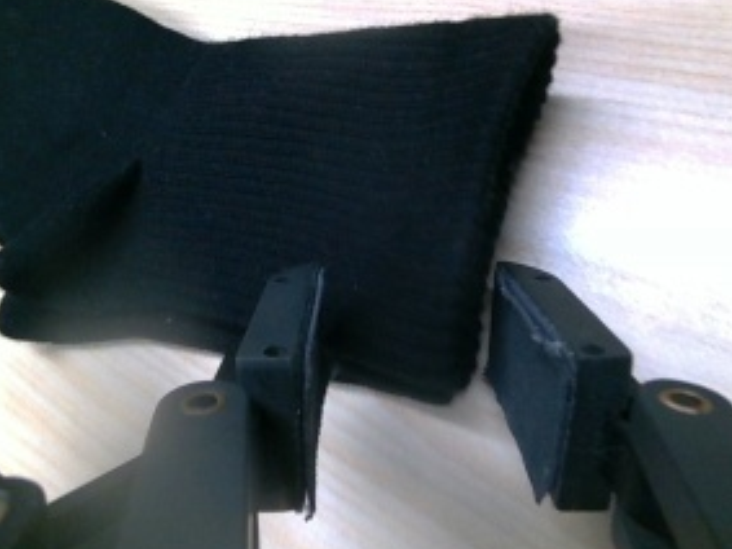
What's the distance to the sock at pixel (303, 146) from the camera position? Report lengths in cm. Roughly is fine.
Around 12 centimetres.
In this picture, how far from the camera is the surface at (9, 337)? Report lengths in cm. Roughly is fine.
That's 17 centimetres.
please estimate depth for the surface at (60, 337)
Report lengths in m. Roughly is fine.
Roughly 0.16 metres.
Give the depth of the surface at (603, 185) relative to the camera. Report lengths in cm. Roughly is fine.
Estimated at 11 centimetres.
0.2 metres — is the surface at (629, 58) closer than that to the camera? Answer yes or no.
Yes.
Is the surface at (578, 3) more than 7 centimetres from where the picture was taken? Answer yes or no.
Yes.
